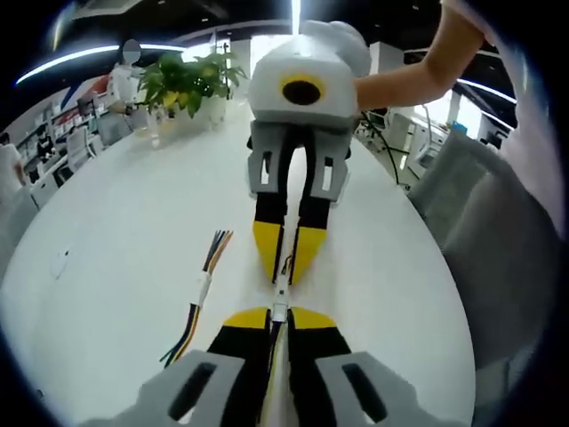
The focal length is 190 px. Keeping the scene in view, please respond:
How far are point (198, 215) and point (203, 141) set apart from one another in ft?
1.12

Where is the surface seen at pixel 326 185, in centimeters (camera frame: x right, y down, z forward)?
(3.3, -2.6, 13.9)

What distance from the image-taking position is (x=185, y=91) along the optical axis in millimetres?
406

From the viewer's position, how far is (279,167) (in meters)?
0.14

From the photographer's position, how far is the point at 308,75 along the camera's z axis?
0.271ft

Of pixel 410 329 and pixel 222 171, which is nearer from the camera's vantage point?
pixel 410 329

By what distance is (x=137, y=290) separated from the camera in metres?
0.14

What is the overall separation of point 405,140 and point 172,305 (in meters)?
4.06

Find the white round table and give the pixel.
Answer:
(116, 267)

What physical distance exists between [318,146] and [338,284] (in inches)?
4.82

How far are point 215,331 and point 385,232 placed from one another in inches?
8.67

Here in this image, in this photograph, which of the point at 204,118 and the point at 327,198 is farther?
the point at 204,118

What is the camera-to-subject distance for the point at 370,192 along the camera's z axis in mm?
287

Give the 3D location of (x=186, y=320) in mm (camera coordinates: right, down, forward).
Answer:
(-82, 86, 128)

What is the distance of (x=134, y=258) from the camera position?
0.554 ft

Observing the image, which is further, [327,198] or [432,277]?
[432,277]

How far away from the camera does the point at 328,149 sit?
0.446 ft

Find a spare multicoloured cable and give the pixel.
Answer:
[201, 298]

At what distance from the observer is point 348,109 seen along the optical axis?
0.338ft
